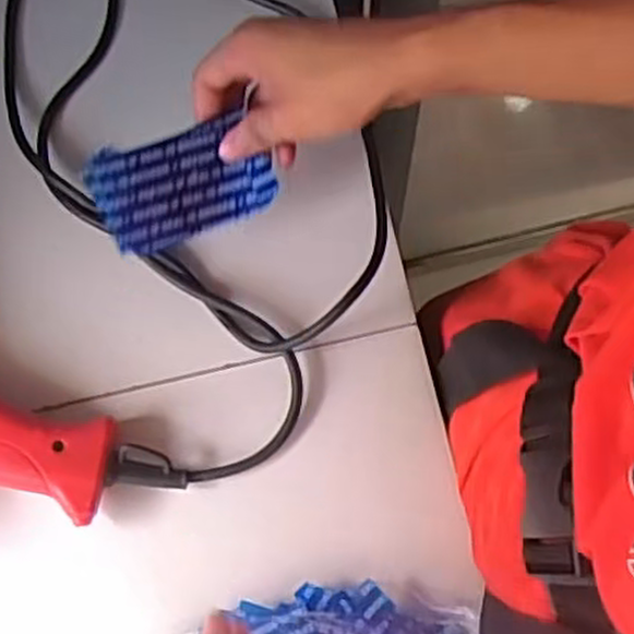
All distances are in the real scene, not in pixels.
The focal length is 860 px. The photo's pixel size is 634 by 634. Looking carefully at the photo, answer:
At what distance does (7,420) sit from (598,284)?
31.5 centimetres

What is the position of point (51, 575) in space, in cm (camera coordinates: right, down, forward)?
(-17.3, 16.8, 56.4)

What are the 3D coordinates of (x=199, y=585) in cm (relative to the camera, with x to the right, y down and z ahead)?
(-6.6, 14.9, 48.2)

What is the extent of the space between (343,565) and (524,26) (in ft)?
0.971

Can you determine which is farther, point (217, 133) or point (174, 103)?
point (174, 103)

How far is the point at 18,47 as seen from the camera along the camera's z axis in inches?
22.68

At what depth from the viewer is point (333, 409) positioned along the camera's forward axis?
502mm

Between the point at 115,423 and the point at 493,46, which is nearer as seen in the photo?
the point at 493,46

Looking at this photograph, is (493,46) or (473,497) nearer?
(493,46)

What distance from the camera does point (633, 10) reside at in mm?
384

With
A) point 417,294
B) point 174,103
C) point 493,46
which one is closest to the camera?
point 493,46

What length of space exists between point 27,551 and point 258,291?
228 mm

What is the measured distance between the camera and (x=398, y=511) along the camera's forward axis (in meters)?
0.491

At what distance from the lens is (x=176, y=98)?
57.1 centimetres

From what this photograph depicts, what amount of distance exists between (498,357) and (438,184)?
118.2 cm

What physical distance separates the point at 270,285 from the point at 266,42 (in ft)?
0.494

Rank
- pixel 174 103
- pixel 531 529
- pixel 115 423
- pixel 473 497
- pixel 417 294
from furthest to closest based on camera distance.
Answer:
pixel 417 294
pixel 174 103
pixel 115 423
pixel 473 497
pixel 531 529

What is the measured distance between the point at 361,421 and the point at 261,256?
0.396ft

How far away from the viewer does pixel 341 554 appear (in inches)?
19.04

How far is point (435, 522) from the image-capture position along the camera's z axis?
1.605 feet

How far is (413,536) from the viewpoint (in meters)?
0.487

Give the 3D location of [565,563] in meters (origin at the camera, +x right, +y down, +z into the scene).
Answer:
(0.100, 0.099, 0.347)

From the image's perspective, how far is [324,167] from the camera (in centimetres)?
52.9
